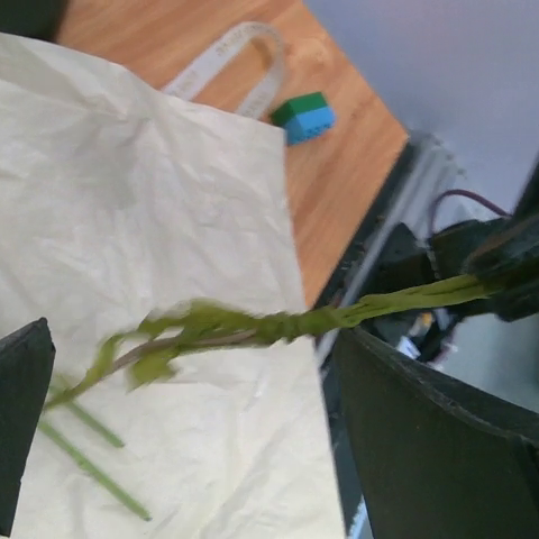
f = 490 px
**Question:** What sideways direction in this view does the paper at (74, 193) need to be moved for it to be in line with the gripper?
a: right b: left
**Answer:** a: right

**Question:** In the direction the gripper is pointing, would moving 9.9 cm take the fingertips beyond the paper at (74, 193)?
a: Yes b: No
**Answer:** b: No

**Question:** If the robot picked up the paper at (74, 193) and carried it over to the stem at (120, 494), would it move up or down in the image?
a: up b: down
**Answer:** b: down

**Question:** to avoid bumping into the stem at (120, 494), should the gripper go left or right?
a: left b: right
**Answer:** b: right

